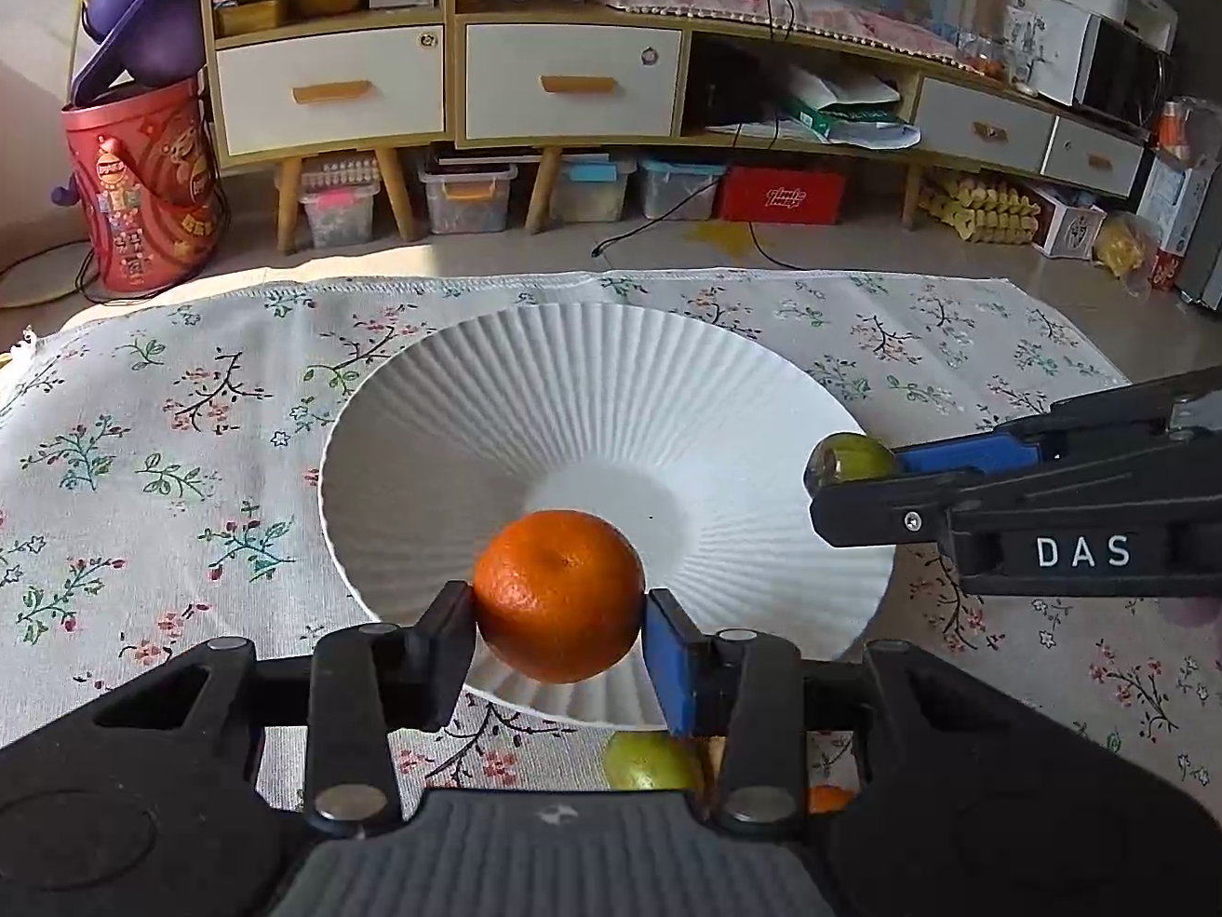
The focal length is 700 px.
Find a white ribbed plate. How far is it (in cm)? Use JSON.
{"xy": [658, 424], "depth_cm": 30.0}
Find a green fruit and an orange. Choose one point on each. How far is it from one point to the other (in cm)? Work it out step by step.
Green fruit: pixel (637, 760), depth ~ 18.0 cm
Orange: pixel (559, 584), depth ~ 14.4 cm
Difference in the image plane ~ 6.3 cm
Depth difference = 18.0 - 14.4 = 3.6 cm
Straight-line distance = sqrt(difference in the image plane**2 + depth difference**2) = sqrt(6.3**2 + 3.6**2) = 7.3 cm
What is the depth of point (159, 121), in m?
0.894
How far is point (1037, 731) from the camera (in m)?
0.060
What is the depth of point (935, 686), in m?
0.079
